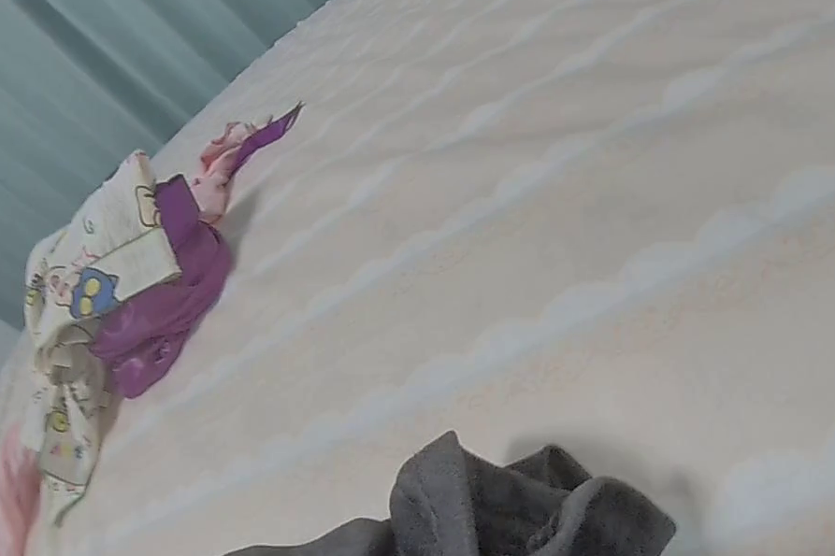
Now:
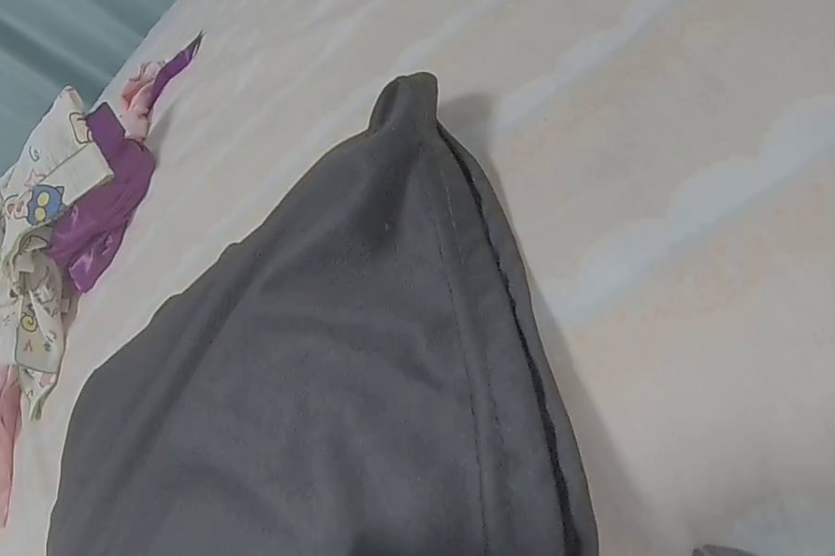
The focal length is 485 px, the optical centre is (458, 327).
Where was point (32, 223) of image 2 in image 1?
[75, 315]
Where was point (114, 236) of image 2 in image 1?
[172, 345]
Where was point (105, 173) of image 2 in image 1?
[169, 269]
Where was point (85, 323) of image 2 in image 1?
[125, 442]
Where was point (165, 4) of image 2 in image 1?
[255, 52]
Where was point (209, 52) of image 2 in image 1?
[310, 131]
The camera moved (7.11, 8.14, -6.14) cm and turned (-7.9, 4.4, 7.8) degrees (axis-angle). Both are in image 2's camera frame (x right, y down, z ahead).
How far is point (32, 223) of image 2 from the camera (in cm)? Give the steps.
Match in image 1: (75, 315)
Lens distortion: too large to triangulate
Depth ≈ 32.8 cm
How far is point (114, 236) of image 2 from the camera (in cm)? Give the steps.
Match in image 1: (172, 345)
Lens distortion: too large to triangulate
Depth ≈ 37.5 cm
